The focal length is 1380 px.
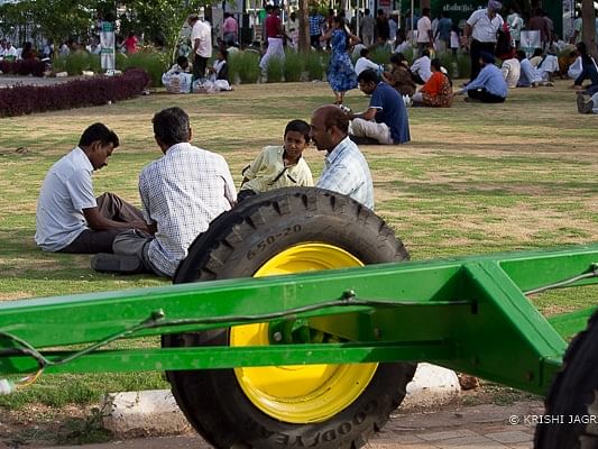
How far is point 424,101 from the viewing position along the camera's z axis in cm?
2181

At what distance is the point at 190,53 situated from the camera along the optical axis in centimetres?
3146

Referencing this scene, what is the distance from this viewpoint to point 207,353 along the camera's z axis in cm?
362

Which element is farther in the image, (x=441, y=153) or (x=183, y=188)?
(x=441, y=153)

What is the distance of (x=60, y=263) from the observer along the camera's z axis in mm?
8885

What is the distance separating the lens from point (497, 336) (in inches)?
149

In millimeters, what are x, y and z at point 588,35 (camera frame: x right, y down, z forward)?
(6231, -4069, 29805)

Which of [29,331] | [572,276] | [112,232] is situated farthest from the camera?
[112,232]

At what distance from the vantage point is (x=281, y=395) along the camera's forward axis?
434 cm

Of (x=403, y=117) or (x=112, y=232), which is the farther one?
(x=403, y=117)

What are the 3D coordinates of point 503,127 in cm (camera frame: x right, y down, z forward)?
(271, -129, 1839)

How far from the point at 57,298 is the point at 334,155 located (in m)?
4.28

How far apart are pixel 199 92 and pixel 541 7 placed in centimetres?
1464

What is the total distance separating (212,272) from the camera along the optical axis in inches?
165

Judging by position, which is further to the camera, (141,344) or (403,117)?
(403,117)

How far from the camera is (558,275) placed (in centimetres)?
401

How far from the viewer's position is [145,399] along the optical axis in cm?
521

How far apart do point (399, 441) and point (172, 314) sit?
1.72 metres

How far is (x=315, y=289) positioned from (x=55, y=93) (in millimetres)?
20190

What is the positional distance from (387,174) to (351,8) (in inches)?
1757

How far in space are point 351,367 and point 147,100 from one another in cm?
2168

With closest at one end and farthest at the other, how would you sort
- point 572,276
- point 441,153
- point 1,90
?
point 572,276, point 441,153, point 1,90

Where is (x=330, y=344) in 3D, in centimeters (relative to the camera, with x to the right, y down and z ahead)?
(9, 34, 390)
